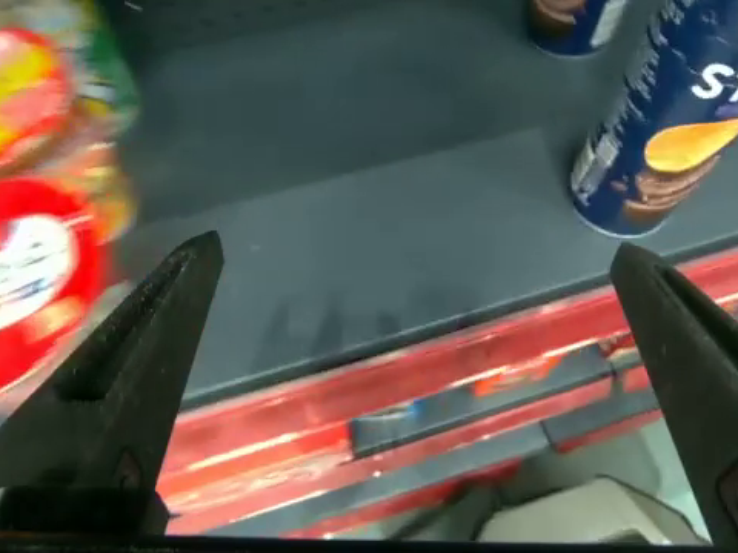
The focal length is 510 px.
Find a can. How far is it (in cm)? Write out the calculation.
Location: (572, 23)
Edge pixels: (531, 28), (615, 28)
Span in the image = 615 - 531 = 84 px
Real span: about 6.1 cm
Distance = focal length * real span / span in the image = 510 * 6.1 / 84 = 37.0 cm
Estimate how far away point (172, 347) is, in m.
0.10
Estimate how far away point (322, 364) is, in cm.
28.8
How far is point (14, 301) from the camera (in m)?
0.19
